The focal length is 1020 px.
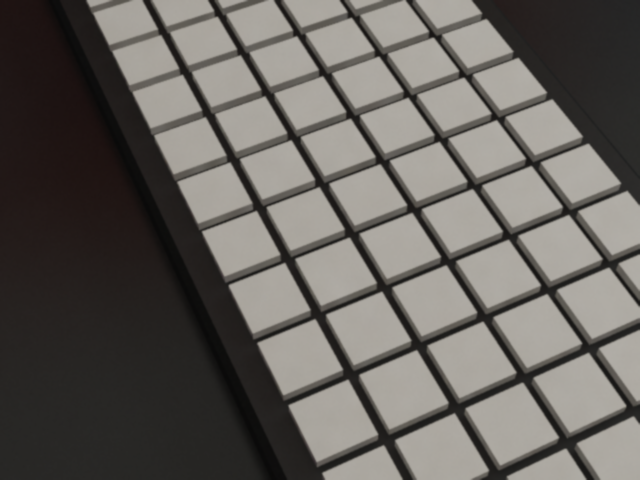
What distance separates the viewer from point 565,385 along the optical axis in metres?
0.248

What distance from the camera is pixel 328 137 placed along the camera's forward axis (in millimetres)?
295

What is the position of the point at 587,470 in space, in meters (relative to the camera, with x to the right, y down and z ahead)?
(0.062, 0.054, 0.239)

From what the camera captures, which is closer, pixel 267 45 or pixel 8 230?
pixel 8 230

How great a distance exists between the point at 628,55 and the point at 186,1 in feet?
0.477

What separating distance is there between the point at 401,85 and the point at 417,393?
0.105 metres

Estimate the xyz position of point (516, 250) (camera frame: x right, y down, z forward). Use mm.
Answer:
(53, 3, 275)

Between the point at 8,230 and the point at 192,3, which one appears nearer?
the point at 8,230

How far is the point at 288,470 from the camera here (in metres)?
0.240

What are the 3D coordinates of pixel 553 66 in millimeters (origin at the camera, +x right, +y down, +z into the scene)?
(76, -57, 334)

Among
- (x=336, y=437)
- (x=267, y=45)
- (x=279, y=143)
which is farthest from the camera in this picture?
(x=267, y=45)

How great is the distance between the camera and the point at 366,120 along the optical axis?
0.979 ft

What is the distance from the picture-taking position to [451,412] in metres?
0.248

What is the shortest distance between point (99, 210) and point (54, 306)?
0.112 ft

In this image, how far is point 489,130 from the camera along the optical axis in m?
0.296

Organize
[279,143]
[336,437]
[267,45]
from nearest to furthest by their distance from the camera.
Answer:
[336,437] < [279,143] < [267,45]

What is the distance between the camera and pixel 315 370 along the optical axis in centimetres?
25.1

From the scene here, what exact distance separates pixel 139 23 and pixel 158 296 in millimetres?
93

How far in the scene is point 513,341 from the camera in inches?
10.06

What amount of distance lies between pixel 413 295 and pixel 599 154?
0.245ft

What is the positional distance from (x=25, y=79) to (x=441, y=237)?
0.493 feet

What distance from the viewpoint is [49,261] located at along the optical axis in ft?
0.956

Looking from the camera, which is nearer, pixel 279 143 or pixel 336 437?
pixel 336 437
